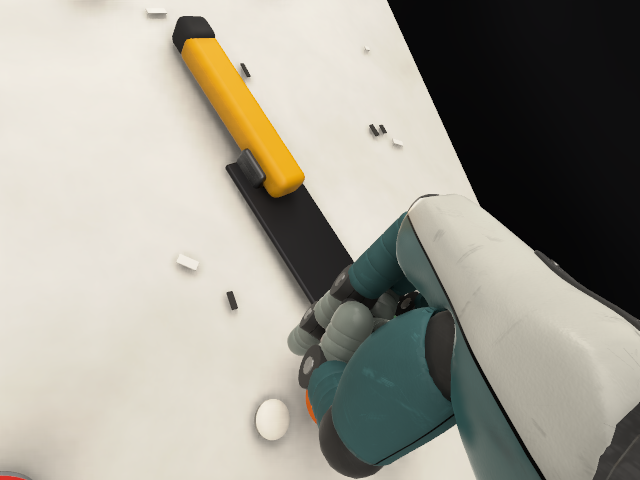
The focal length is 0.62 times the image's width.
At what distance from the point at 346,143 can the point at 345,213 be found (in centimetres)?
9.8

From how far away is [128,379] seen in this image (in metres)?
0.261

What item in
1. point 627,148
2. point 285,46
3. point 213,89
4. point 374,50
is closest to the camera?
point 213,89

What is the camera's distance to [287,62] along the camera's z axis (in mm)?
474

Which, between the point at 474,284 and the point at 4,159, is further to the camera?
the point at 4,159

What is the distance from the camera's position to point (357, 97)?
1.732 ft

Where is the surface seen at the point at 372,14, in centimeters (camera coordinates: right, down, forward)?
(8.3, -35.8, 63.9)

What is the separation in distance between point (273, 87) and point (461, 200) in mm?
363

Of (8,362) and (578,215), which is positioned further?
(578,215)

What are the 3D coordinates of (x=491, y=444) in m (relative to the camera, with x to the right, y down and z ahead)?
(0.031, 0.037, 0.072)

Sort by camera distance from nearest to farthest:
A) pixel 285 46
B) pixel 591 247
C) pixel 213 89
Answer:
pixel 213 89 → pixel 285 46 → pixel 591 247

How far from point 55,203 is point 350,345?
24.0 cm

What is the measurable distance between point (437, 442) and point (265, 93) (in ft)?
1.294

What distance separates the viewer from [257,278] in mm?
342

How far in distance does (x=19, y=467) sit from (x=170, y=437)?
79 mm

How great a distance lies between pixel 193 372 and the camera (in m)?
0.285

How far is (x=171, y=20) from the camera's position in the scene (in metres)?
0.397

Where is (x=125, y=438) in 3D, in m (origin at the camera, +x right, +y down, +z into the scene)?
(-0.120, 0.122, 0.248)

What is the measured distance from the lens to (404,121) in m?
0.571

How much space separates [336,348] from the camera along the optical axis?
0.148 meters

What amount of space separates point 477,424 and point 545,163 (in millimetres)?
840

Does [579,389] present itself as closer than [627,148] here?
Yes

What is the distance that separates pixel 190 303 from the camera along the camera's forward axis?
0.991 feet
